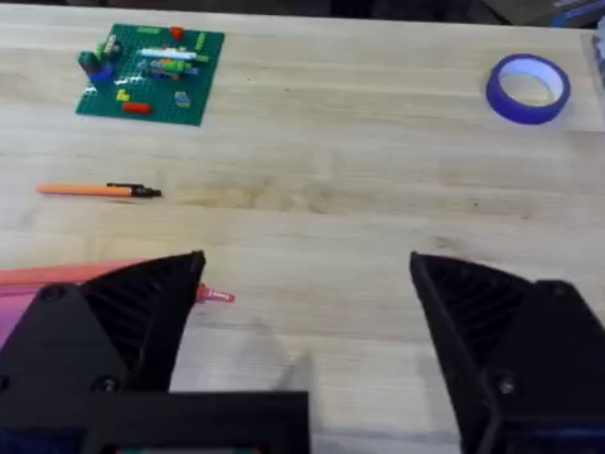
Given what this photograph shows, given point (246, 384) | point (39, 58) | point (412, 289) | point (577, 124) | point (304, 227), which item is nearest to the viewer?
point (246, 384)

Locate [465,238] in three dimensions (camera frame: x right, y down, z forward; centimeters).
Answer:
(18.0, 1.3, 50.7)

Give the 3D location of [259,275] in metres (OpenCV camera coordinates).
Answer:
(-0.046, 0.052, 0.492)

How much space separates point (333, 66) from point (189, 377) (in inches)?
16.77

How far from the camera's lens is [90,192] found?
0.529 m

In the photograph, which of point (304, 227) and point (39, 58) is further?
point (39, 58)

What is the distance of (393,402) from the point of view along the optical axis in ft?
1.433

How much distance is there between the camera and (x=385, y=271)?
1.614ft

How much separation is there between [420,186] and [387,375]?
218mm

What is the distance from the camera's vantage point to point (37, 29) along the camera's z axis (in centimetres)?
65.1

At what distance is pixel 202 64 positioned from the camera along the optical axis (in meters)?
0.614

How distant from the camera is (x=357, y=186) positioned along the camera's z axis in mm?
537

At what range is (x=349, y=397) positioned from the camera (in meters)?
0.439

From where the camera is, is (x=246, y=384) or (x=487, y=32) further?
(x=487, y=32)

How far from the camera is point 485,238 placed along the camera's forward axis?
507 mm

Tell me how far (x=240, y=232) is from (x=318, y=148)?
0.470 feet

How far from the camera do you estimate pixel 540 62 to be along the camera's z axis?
0.584 m

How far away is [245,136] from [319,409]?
0.324 m

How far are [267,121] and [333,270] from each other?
0.212m

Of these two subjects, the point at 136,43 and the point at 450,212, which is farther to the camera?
the point at 136,43

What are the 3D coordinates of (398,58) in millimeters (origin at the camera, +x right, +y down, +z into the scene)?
(130, -228, 620)

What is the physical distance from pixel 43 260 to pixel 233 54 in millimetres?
353

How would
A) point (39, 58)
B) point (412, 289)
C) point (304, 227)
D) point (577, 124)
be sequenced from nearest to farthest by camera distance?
1. point (412, 289)
2. point (304, 227)
3. point (577, 124)
4. point (39, 58)
